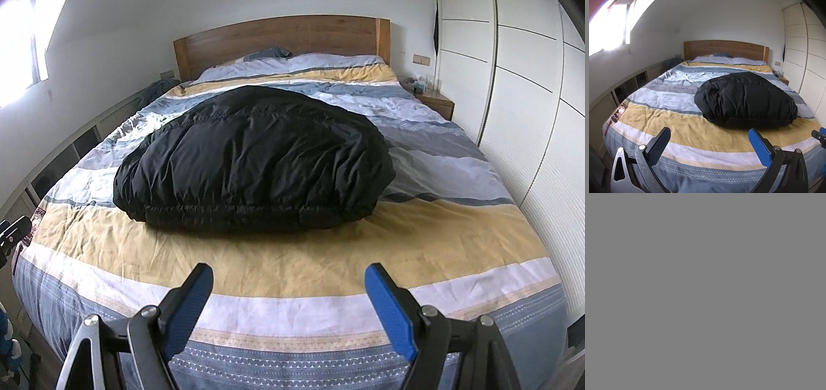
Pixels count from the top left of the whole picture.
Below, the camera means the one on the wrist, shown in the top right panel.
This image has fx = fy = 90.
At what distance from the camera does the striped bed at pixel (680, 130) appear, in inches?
about 14.4 inches
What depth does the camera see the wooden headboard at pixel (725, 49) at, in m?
about 1.657 meters
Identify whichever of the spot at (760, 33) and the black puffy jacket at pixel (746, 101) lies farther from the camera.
the spot at (760, 33)
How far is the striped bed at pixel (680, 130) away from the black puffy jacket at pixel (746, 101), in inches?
about 11.6 inches
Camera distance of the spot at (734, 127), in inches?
about 15.1 inches
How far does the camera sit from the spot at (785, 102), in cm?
about 32.9 centimeters
